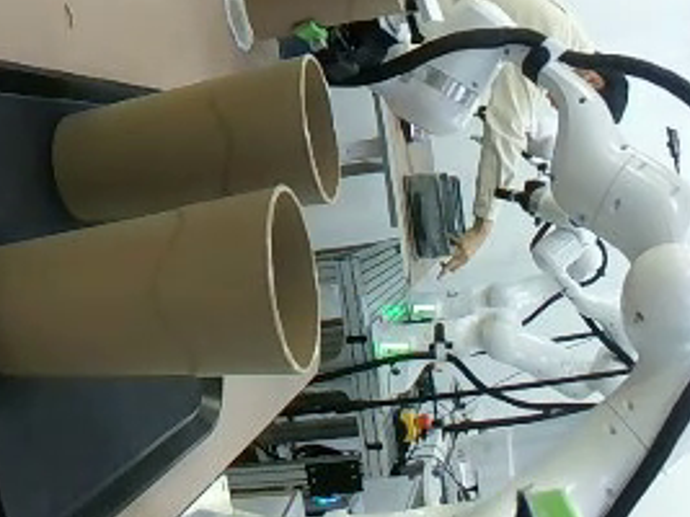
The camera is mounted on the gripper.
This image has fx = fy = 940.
Measured from the camera, the tray at (91,438) is 54 centimeters away.
The point at (295,208) has a depth from the camera of 45 centimeters.
The z-distance from the camera to the point at (308,86) is 50 centimeters.
The difference in camera distance, the point at (231,414) minus the point at (205,272), is 43 centimeters.
The camera sees the point at (210,189) at a depth of 50 centimeters.
Looking through the camera, the point at (94,355) is about 41 centimeters away.
